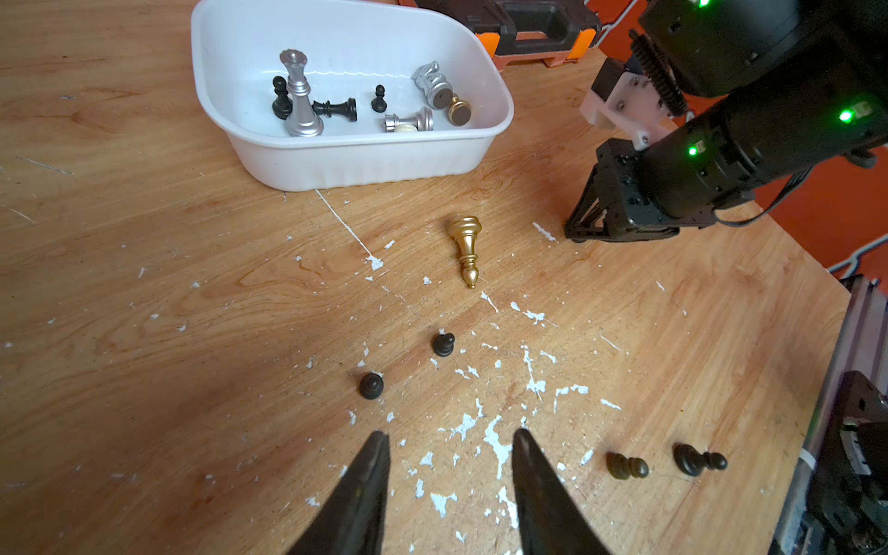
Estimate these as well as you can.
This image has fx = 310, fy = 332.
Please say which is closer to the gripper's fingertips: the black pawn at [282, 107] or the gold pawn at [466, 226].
gold pawn
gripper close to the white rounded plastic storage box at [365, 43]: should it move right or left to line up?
left
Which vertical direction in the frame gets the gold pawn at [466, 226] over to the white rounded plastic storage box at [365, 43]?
up
